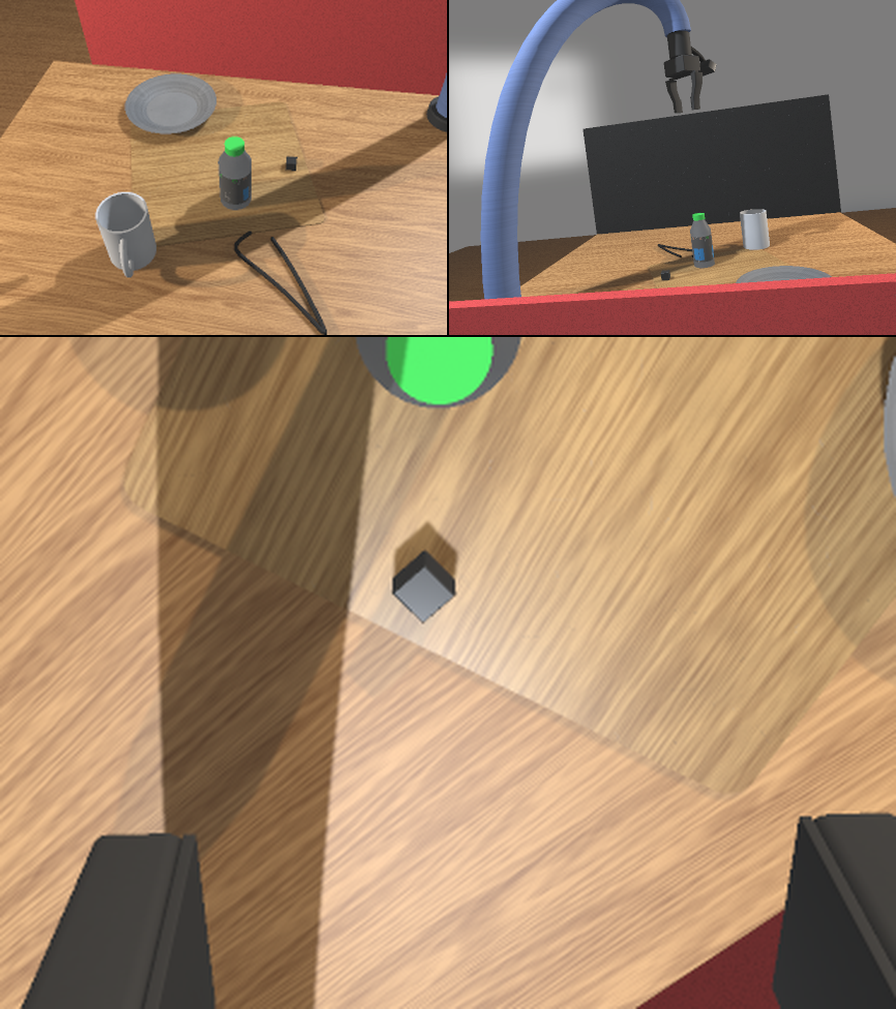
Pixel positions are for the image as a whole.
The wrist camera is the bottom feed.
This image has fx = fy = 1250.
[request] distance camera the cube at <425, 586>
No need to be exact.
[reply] About 20 inches
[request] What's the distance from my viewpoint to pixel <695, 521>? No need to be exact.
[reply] About 20 inches
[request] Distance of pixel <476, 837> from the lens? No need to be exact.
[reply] About 23 inches
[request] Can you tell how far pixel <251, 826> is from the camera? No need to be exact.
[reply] About 23 inches
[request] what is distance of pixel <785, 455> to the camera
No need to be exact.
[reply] About 20 inches
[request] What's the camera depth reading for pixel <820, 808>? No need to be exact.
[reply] About 23 inches
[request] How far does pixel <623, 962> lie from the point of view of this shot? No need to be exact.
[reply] About 24 inches
